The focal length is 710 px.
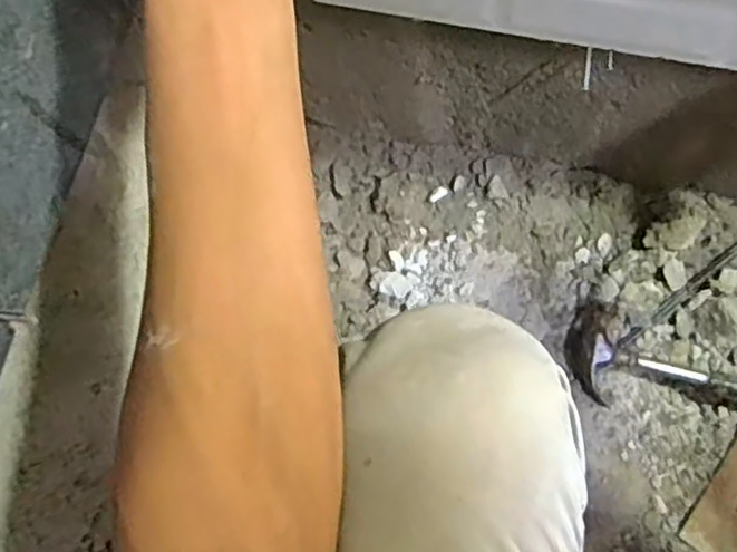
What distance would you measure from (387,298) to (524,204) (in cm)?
17.2

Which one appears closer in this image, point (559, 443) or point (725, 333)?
point (559, 443)

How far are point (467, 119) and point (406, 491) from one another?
18.08 inches

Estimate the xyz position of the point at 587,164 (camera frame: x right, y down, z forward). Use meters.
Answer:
(0.223, -0.114, 0.693)

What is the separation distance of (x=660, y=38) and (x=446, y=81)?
203 mm

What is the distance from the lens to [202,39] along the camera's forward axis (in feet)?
0.88

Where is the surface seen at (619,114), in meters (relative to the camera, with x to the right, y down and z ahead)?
(0.216, -0.139, 0.580)

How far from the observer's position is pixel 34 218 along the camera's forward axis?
0.37 meters

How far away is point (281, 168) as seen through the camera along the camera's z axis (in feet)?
0.93

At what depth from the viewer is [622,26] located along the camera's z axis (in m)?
0.44

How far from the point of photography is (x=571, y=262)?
69.7 centimetres

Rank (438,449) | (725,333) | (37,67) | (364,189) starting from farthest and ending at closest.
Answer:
(364,189) → (725,333) → (37,67) → (438,449)

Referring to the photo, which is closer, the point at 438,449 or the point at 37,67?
the point at 438,449

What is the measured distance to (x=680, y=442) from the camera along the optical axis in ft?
2.19

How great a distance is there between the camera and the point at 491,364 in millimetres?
284

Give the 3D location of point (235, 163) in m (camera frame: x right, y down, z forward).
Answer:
(-0.049, -0.043, 0.271)

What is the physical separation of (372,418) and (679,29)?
1.074 feet

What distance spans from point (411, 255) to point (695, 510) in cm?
36.7

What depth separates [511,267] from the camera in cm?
70.4

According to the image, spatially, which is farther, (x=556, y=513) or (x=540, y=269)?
(x=540, y=269)

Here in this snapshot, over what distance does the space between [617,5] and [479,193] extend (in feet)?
1.03

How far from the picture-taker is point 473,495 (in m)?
0.27

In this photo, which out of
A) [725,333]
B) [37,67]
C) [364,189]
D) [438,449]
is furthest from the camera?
[364,189]
